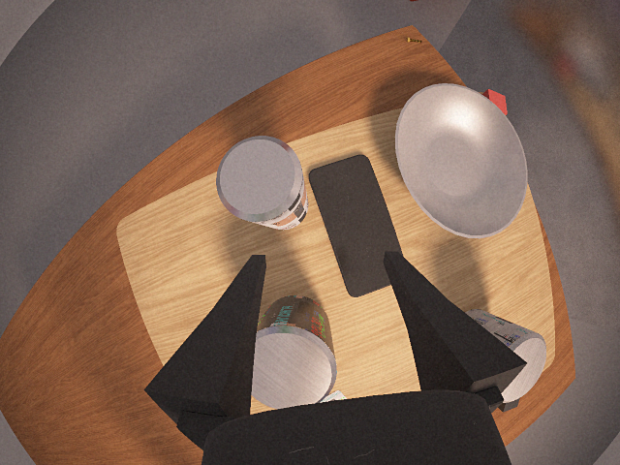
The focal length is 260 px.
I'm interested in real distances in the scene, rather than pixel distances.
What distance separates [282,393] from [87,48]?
2.479 metres

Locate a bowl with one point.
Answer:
(461,160)

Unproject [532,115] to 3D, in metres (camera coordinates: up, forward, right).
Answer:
(0.206, 0.316, 0.393)

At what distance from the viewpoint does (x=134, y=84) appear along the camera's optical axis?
111.7 centimetres

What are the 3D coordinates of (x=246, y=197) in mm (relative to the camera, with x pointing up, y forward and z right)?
(20, 147, -36)

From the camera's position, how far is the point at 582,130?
227mm

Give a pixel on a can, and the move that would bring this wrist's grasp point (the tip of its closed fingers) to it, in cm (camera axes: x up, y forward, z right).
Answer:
(294, 355), offset (-7.1, 3.4, -1.9)

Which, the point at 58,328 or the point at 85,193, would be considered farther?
the point at 85,193

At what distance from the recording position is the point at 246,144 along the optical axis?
5.83 inches

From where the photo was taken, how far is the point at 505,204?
0.246m

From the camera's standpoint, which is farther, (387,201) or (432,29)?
(432,29)

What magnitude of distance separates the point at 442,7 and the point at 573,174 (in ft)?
5.274

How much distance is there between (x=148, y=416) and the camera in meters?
0.278

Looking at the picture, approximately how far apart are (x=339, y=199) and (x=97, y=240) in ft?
1.092

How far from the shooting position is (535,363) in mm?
162

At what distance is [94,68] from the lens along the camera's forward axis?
1.135 meters

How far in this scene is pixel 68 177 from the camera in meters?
1.113

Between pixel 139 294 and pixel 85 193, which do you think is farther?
pixel 85 193

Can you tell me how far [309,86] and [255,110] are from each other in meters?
0.072

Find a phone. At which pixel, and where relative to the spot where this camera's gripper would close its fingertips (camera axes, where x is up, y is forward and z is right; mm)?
(356, 222), offset (24, 138, 40)
